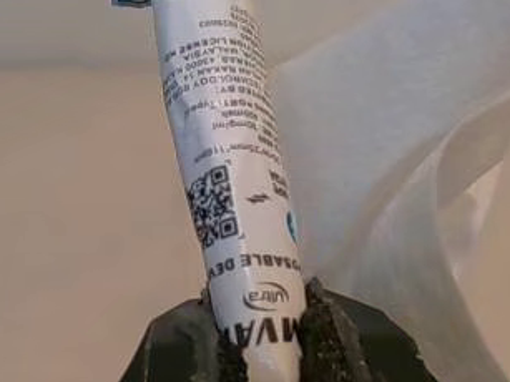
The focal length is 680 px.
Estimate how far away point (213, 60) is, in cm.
10.9
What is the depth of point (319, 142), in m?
0.12
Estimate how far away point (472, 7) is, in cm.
12.3
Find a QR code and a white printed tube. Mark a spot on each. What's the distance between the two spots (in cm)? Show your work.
QR code: pixel (208, 195), depth: about 9.8 cm
White printed tube: pixel (211, 58), depth: about 10.9 cm
Offset in the image plane: about 2.3 cm
Depth offset = 10.9 - 9.8 = 1.1 cm
Total distance = sqrt(offset in the image plane^2 + depth offset^2) = sqrt(2.3^2 + 1.1^2) = 2.5 cm
